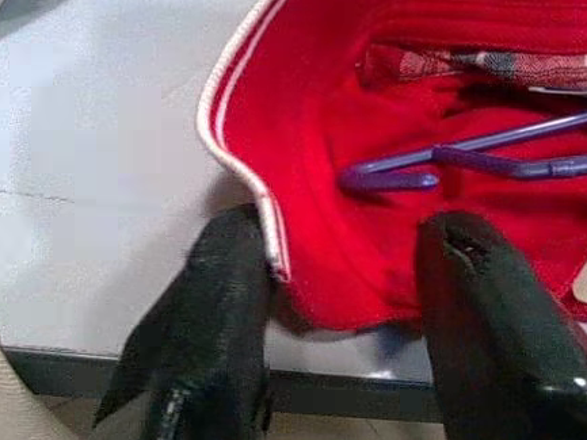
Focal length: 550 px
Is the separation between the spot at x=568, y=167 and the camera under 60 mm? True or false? False.
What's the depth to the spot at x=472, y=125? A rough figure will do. 180 mm.
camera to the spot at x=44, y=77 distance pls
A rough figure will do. 173 mm.
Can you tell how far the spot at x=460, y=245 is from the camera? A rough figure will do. 82 mm.
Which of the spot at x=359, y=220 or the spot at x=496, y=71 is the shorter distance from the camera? The spot at x=359, y=220.
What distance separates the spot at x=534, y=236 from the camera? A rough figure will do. 145 mm.
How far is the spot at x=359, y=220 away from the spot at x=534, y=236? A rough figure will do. 46 mm.
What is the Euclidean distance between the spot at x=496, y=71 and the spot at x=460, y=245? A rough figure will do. 114 mm.
